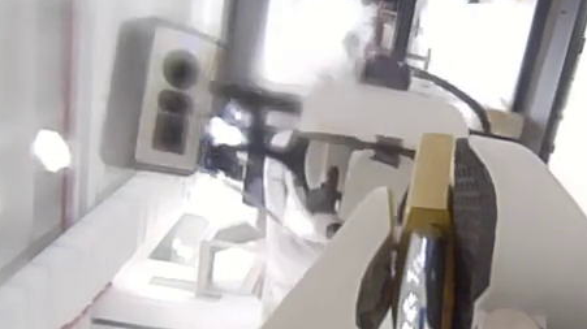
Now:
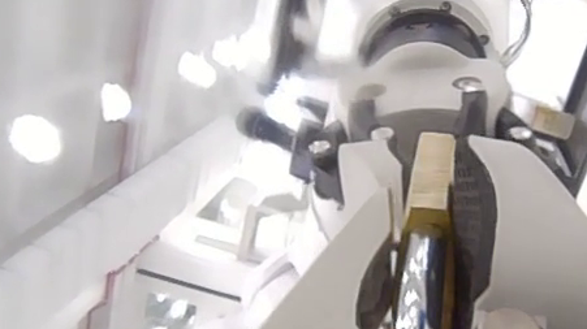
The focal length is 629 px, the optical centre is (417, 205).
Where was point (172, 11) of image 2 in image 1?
[102, 51]
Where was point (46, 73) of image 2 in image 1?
out of view
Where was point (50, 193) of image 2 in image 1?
out of view
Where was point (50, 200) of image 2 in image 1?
out of view
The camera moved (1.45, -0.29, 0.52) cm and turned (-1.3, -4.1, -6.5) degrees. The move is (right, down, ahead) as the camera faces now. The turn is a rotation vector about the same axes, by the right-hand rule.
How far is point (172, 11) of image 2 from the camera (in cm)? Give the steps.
Same point in image 1: (102, 51)
Lens distortion: small
With the camera's turn undone = (102, 51) rotated by (1.3, 4.1, 6.5) degrees = (174, 10)
Parallax in x = 174 - 172 = 2 px, too small to triangulate
Depth by eye ≈ 523.7 cm
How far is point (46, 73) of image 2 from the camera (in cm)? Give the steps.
Same point in image 1: out of view, so can't triangulate
Depth by eye ≈ 434.9 cm
